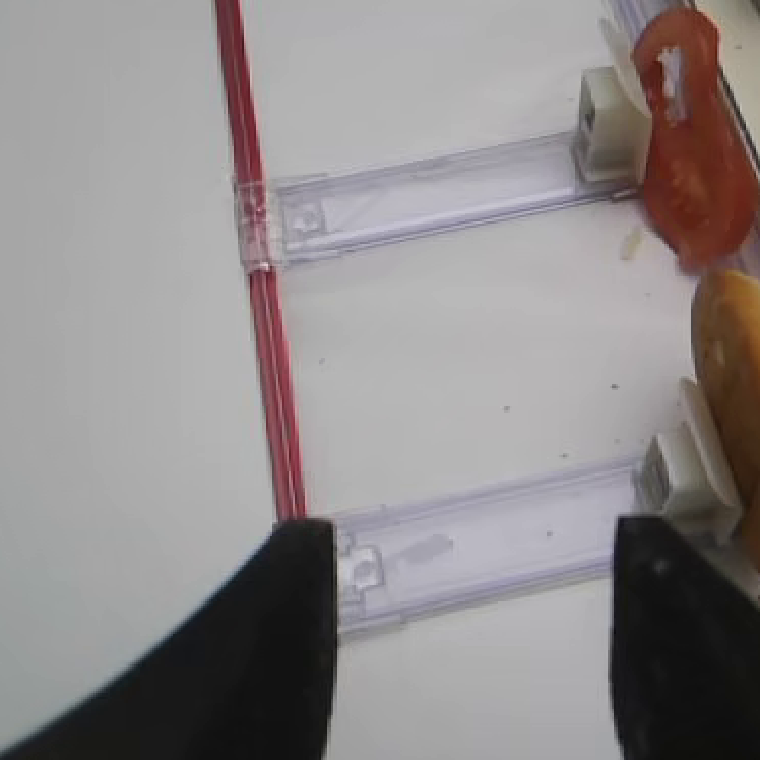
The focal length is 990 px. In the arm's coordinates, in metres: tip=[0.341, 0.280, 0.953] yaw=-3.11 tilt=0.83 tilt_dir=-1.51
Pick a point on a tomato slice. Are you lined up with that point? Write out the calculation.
Tomato slice: pixel (698, 187)
Going straight down, the gripper lands at: (486, 744)
Error right in the image ≈ 0.078 m
Error up in the image ≈ 0.181 m
Image right, in the arm's axes = (cos(yaw), sin(yaw)) = (cos(-3.11), sin(-3.11)) = (-1.000, -0.032)
Image up, in the arm's axes = (-sin(yaw), cos(yaw)) = (0.032, -1.000)
Move = error right × image right + error up × image up = 0.078 × (-1.000, -0.032) + 0.181 × (0.032, -1.000) = (-0.072, -0.183) m
Goal = tip + move = (0.341, 0.280) + (-0.072, -0.183) = (0.269, 0.097) m
Distance to move = √((-0.072)² + (-0.183)²) = 0.197 m
Lined up (within 0.02 m)? 0.197 ≥ 0.02, so no
